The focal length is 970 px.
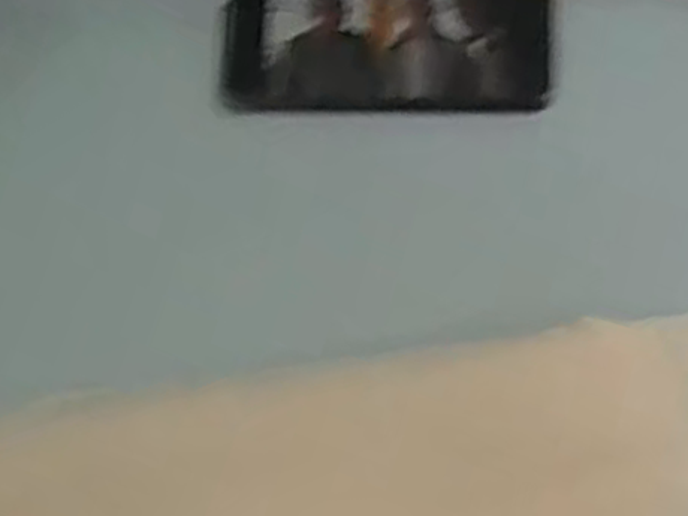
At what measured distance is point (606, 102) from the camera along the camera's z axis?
476mm

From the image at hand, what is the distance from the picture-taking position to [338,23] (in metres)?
0.519

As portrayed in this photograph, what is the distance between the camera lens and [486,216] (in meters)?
0.472

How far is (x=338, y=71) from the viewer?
0.508 metres

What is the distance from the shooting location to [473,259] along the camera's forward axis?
469mm

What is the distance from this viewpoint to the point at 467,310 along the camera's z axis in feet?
1.535

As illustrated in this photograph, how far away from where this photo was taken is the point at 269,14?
526mm

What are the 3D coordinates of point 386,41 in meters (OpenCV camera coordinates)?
(0.024, -0.108, 0.510)

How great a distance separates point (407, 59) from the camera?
50.6 centimetres

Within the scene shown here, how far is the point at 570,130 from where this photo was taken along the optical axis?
477mm
